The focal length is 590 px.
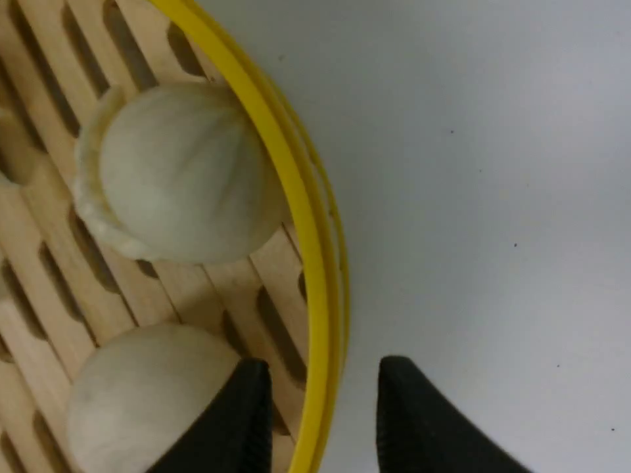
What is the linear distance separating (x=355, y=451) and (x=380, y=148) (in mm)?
103

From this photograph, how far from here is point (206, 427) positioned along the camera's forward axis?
0.290 feet

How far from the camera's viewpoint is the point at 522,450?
0.20 meters

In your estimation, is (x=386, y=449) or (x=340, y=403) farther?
(x=340, y=403)

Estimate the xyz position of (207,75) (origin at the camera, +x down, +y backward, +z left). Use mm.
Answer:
(-52, -191, 35)

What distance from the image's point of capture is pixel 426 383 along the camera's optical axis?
10.2 cm

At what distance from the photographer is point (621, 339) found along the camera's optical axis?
0.19 metres

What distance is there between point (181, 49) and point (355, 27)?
0.06 metres

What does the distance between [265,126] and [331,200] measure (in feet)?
0.20

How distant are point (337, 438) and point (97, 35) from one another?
0.16 meters

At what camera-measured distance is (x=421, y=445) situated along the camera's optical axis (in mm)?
83

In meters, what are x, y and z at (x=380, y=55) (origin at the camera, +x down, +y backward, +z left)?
(-0.057, -0.191, -0.020)

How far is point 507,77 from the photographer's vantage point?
18.9 centimetres

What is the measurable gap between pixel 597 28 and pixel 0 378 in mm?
229

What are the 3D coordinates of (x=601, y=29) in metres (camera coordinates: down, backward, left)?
(-0.063, -0.186, -0.087)

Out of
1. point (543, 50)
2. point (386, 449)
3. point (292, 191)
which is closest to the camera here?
point (386, 449)

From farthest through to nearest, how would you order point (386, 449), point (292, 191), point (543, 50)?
point (543, 50) > point (292, 191) > point (386, 449)

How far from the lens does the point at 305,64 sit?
0.634 feet

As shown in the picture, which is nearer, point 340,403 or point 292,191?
point 292,191

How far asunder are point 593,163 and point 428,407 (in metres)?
0.13

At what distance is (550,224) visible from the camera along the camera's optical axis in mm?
191

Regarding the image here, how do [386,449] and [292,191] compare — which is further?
[292,191]

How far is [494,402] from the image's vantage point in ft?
0.65
